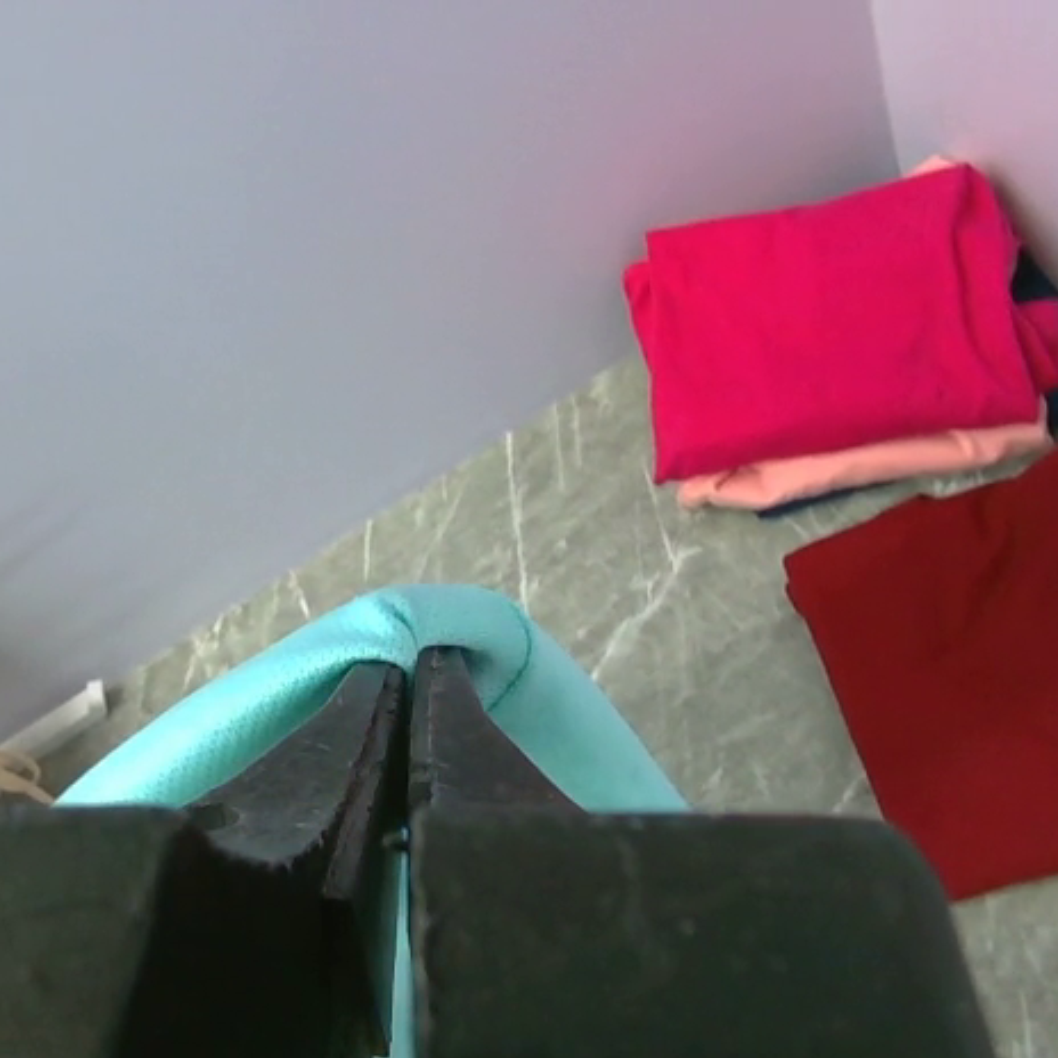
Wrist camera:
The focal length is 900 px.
(1) In which direction, left or right, would the folded magenta shirt located at (828, 308) travel across the frame if it were taken away from the middle?
Solution: Right
(2) Does a leftward nudge carry the salmon shirt located at (840, 473) away from the centre or toward the centre of the image?
Solution: Toward the centre
